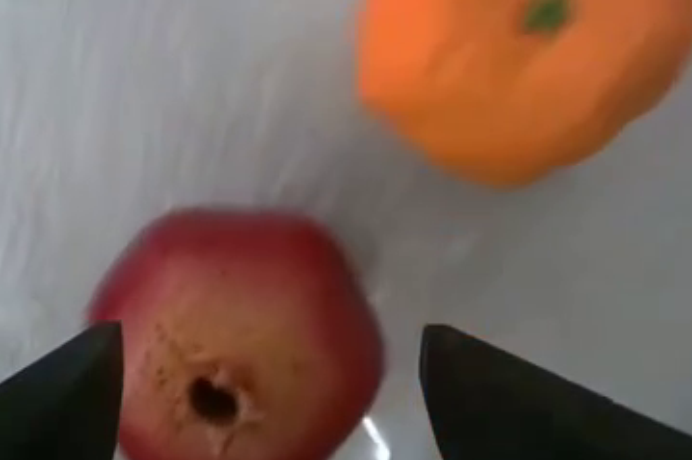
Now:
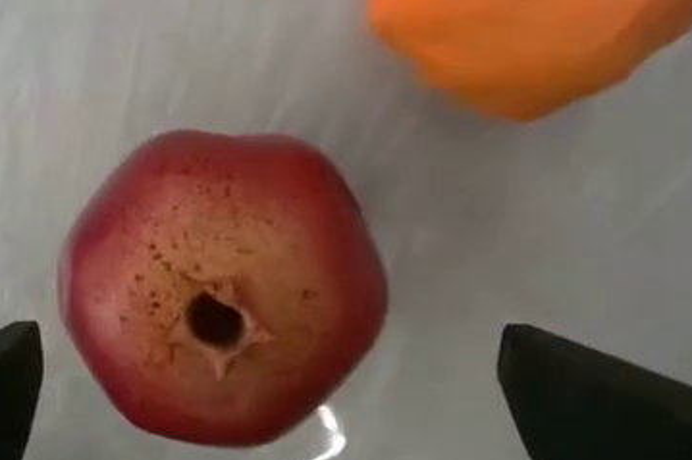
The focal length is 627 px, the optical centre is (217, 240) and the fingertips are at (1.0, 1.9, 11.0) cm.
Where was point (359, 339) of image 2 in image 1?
[356, 403]
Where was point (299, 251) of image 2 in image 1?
[293, 328]
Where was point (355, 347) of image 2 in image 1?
[352, 411]
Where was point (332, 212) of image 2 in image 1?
[324, 291]
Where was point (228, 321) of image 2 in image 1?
[224, 402]
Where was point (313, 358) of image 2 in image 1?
[310, 426]
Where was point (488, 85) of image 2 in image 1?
[467, 163]
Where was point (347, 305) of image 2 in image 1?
[340, 376]
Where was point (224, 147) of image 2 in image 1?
[222, 231]
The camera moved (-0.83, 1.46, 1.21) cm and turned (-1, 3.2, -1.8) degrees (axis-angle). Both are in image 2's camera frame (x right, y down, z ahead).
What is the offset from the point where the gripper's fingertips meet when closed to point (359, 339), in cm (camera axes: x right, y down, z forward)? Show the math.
In image 1: (356, 403)
Lens distortion: small
Without the rotation = (356, 403) rotated by (1, -3.2, 1.8) degrees = (314, 393)
Disparity in y = 393 - 339 = 54 px
Pixels from centre = 393 - 240 = 153 px
Depth = (focal length * move down - pixels from centre * move ahead) / disparity = (627 * 1.46 - 153 * 1.21) / 54 = (915.42 - 185.13) / 54 = 730.29 / 54 = 13.5 cm
Right of the camera = (x - centre x) * depth / focal length = (359 - 217) * 13.5 / 627 = 3.1 cm
Down from the camera = (y - centre y) * depth / focal length = (339 - 240) * 13.5 / 627 = 2.1 cm
From the fingertips = (right, down, depth) - fingertips = (3.1, 2.1, 13.5) - (1.0, 1.9, 11.0) = (2.1, 0.2, 2.5) cm
Is that point where the fingertips would close? no
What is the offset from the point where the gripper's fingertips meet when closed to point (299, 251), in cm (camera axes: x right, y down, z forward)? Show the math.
In image 1: (293, 328)
Lens distortion: small
Without the rotation = (293, 328) rotated by (1, -3.2, 1.8) degrees = (255, 318)
Disparity in y = 318 - 251 = 67 px
Pixels from centre = 318 - 240 = 78 px
Depth = (focal length * move down - pixels from centre * move ahead) / disparity = (627 * 1.46 - 78 * 1.21) / 67 = (915.42 - 94.38) / 67 = 821.04 / 67 = 12.3 cm
Right of the camera = (x - centre x) * depth / focal length = (299 - 217) * 12.3 / 627 = 1.6 cm
Down from the camera = (y - centre y) * depth / focal length = (251 - 240) * 12.3 / 627 = 0.2 cm
From the fingertips = (right, down, depth) - fingertips = (1.6, 0.2, 12.3) - (1.0, 1.9, 11.0) = (0.6, -1.7, 1.3) cm
Is that point where the fingertips would close? no
